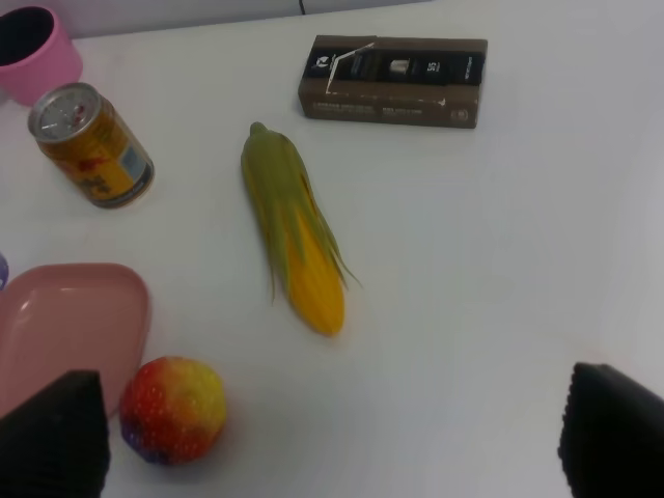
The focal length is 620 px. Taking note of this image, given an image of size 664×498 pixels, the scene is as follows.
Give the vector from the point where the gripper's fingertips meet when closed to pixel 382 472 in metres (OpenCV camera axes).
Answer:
(0.026, 0.096, 0.244)

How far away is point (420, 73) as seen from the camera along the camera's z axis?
0.460 meters

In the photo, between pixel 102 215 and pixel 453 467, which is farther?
pixel 102 215

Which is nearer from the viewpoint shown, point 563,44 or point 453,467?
point 453,467

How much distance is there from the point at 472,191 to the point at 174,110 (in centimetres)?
27.6

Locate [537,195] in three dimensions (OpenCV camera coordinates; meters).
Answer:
(0.145, -0.040, 0.437)

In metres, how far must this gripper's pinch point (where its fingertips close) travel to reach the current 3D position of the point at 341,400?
0.277

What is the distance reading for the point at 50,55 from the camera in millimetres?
567

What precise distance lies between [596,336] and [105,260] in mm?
355

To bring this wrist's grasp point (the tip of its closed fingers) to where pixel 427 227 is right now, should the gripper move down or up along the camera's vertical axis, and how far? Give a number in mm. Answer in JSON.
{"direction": "up", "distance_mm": 49}

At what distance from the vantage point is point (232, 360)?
0.420 m

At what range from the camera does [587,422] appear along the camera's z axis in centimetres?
11.3

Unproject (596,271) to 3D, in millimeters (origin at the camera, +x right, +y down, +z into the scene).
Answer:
(169, 12, 400)

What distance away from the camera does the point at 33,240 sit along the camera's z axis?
51.8cm

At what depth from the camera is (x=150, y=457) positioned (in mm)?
364

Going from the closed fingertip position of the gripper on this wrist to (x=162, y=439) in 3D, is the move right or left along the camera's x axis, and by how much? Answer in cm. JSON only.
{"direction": "left", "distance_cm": 10.0}

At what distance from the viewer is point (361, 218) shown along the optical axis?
45.6 cm

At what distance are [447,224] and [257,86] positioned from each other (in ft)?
0.730

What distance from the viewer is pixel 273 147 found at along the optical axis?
1.489ft

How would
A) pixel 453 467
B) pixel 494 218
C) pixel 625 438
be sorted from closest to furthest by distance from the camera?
pixel 625 438 → pixel 453 467 → pixel 494 218

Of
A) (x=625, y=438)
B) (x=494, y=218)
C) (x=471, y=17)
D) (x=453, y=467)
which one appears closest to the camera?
(x=625, y=438)

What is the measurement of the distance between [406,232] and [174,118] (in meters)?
0.243

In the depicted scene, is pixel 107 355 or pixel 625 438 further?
pixel 107 355

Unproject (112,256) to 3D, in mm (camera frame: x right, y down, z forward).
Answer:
(-169, 3, 490)

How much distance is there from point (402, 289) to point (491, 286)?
2.28 inches

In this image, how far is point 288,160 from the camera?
0.451m

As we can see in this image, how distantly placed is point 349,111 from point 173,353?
0.225 meters
